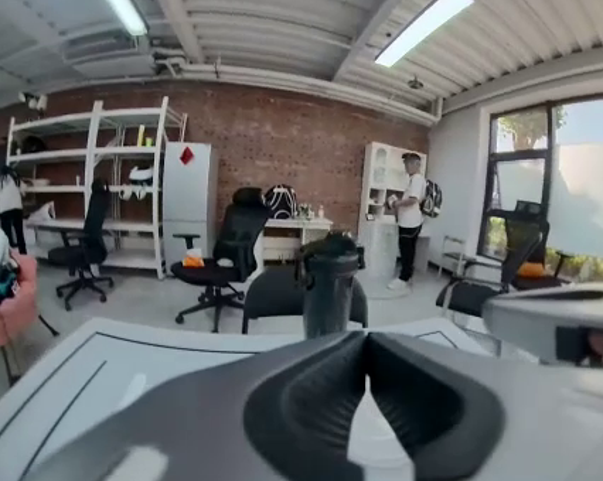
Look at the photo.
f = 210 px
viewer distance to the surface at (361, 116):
2.9 meters
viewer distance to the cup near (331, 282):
0.3 meters
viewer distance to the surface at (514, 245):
1.3 meters
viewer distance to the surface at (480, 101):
1.9 meters
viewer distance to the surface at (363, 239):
3.0 meters
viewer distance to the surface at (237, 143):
2.8 meters
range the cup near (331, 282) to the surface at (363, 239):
2.9 meters
